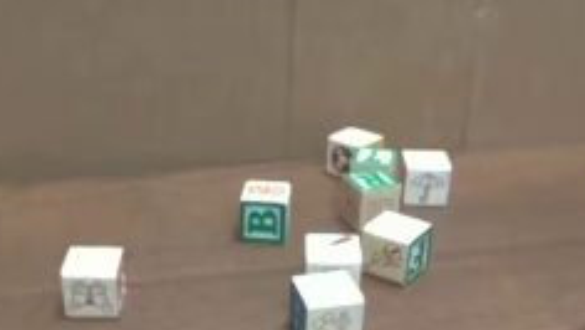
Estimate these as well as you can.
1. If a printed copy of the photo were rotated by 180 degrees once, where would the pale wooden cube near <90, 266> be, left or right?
right
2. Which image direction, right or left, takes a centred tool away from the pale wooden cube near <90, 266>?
right
